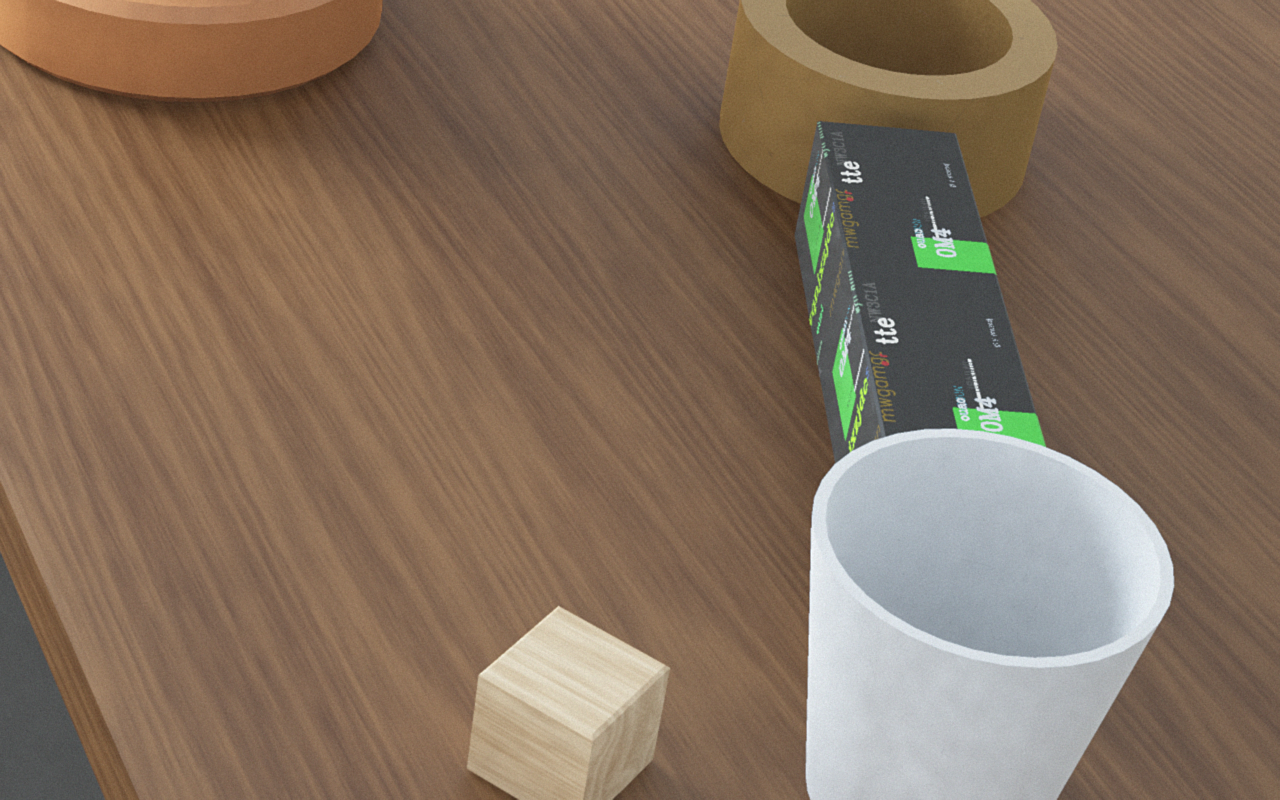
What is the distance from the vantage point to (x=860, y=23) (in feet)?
2.878

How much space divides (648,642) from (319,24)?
28.2cm

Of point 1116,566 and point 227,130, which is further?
point 227,130

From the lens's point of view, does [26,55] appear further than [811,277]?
Yes

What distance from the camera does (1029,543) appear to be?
1.987 ft

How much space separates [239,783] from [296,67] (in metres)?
0.315

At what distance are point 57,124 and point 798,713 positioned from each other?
32.8 centimetres

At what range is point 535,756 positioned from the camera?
0.582 m

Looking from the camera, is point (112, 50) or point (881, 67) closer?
point (112, 50)

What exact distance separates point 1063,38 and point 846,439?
300mm

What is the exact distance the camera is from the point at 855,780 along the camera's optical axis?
1.900 ft

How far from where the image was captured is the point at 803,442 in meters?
0.721

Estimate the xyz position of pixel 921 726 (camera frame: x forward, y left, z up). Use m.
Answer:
(0.554, -0.062, -0.071)

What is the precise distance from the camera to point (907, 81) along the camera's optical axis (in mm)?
799

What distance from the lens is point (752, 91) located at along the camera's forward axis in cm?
82.3

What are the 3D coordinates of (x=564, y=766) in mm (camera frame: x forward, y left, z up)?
(578, 17, -84)

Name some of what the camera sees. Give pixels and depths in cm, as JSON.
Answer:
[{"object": "block", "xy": [566, 713], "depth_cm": 57.3}]

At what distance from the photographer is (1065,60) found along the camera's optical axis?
3.046 ft
